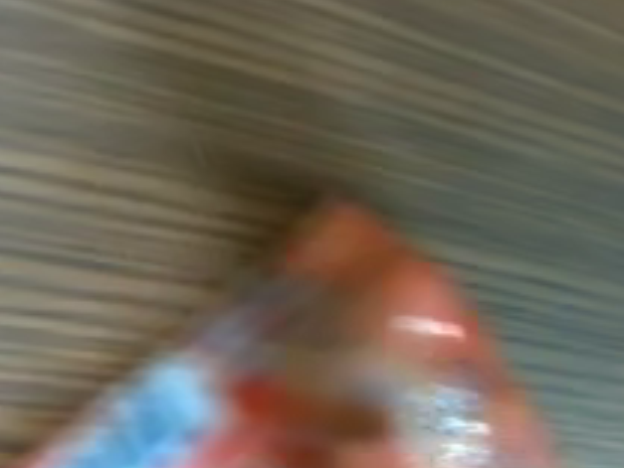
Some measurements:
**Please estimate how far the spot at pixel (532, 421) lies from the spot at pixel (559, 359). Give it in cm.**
1.1

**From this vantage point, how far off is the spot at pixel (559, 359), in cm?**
14.3

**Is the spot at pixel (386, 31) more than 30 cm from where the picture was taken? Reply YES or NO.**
NO

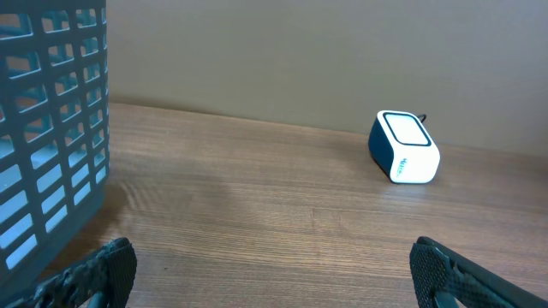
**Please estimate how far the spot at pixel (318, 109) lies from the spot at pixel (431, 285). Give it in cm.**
55.7

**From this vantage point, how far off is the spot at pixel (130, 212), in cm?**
33.3

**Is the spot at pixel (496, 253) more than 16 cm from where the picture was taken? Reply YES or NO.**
YES

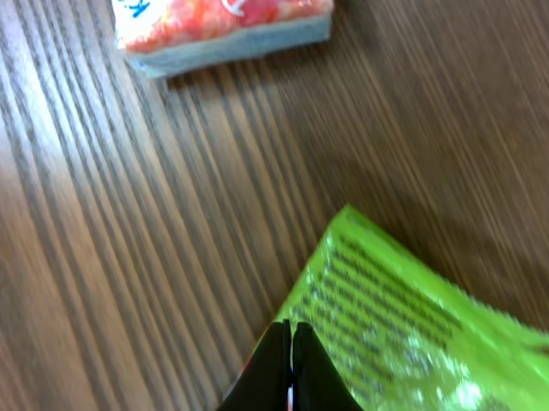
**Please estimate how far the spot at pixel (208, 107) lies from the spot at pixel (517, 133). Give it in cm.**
12.4

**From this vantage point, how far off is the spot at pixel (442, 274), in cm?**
14.5

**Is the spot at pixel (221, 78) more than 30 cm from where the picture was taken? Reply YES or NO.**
NO

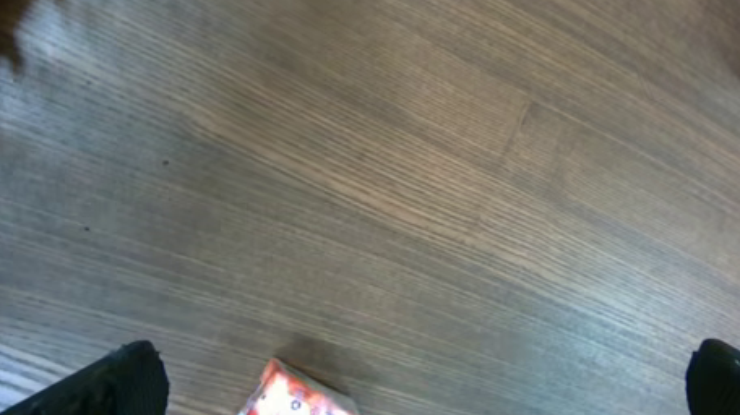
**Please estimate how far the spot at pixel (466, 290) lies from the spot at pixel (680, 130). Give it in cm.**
17.9

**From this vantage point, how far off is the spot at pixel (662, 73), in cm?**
31.7

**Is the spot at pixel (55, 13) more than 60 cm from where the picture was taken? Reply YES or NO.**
NO

